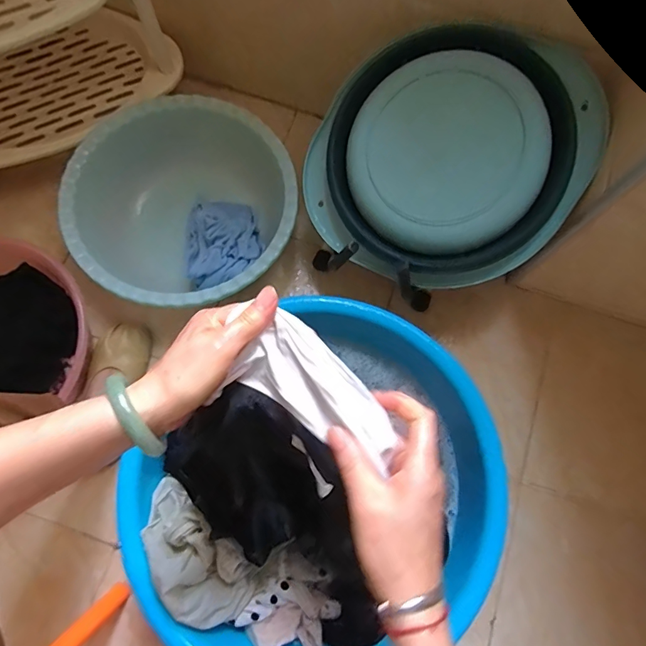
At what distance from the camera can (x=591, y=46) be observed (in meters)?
0.603

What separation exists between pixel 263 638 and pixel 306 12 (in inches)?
38.13

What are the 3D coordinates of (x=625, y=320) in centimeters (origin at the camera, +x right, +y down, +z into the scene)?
(53.1, -0.4, 76.7)

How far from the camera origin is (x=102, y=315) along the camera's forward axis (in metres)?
0.805

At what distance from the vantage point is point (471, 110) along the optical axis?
60.8 centimetres

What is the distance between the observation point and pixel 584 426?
0.757m

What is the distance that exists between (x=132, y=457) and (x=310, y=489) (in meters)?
0.263

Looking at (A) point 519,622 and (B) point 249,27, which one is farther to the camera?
(B) point 249,27

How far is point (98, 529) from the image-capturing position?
70.4 centimetres

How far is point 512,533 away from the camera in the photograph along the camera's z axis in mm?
714

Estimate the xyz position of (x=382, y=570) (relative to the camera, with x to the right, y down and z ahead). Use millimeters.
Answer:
(37, 155, 273)

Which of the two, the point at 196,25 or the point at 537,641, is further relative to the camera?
the point at 196,25

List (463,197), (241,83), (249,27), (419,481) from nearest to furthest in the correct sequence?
(419,481) < (463,197) < (249,27) < (241,83)

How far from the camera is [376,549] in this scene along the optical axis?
0.276 m

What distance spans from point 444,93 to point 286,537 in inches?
24.39

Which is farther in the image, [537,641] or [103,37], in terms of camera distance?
[103,37]

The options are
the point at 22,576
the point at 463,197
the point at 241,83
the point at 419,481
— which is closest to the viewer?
the point at 419,481

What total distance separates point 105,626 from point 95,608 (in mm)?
72

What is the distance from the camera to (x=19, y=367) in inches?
25.23

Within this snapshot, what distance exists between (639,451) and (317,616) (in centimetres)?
58.9

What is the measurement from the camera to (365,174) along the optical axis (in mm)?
649

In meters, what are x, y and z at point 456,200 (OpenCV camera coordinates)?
(0.187, -0.172, 0.613)

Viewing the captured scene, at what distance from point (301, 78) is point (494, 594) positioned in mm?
994
